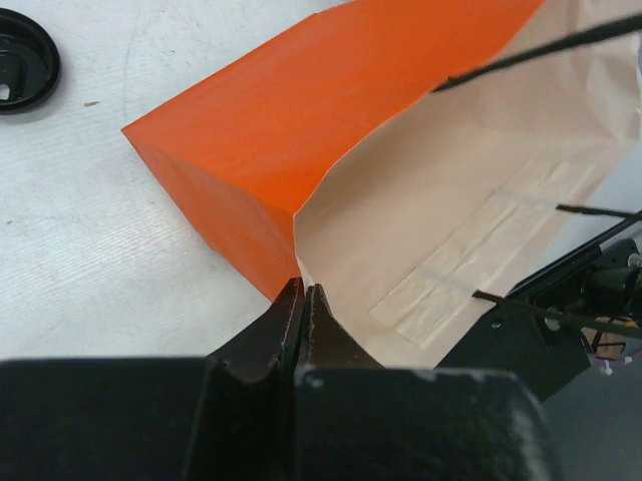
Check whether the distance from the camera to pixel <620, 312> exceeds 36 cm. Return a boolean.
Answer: True
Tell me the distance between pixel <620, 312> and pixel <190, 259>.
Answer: 49.4 cm.
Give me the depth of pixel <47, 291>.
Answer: 33.2 cm.
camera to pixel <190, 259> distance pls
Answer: 36.9 cm.
